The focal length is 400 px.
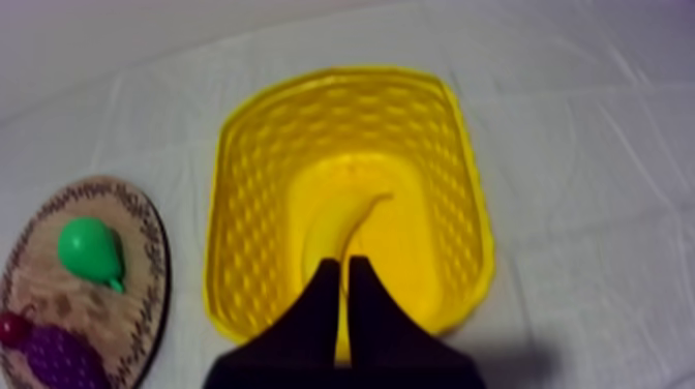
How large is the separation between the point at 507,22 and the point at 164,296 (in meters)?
0.53

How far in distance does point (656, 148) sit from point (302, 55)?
0.44 m

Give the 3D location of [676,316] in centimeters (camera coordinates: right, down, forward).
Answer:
(29.1, 11.0, 27.2)

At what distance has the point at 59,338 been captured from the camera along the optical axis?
291 millimetres

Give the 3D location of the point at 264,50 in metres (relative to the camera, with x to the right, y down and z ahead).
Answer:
(-0.128, -0.197, 0.508)

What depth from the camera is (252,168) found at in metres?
0.33

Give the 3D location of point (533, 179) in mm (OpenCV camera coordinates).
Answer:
(167, -16, 362)

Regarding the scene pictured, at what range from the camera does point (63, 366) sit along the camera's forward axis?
0.28 m

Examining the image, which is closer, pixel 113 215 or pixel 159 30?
pixel 113 215

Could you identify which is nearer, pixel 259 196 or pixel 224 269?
pixel 224 269

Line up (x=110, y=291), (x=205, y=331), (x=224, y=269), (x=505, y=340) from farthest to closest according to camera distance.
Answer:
1. (x=110, y=291)
2. (x=205, y=331)
3. (x=505, y=340)
4. (x=224, y=269)

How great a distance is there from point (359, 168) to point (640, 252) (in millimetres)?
287

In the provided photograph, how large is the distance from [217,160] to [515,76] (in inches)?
13.44

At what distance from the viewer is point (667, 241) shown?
12.12 inches

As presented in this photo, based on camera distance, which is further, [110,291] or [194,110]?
[194,110]

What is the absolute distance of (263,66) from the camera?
0.49 meters

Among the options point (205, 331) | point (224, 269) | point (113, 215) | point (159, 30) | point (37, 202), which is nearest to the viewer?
point (224, 269)

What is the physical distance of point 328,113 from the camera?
1.149 feet

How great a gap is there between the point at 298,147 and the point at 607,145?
1.058ft

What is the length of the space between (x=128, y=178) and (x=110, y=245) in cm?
10.8

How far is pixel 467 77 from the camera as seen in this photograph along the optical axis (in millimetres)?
436

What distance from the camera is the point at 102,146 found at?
469 mm

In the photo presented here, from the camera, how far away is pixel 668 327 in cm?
26.9
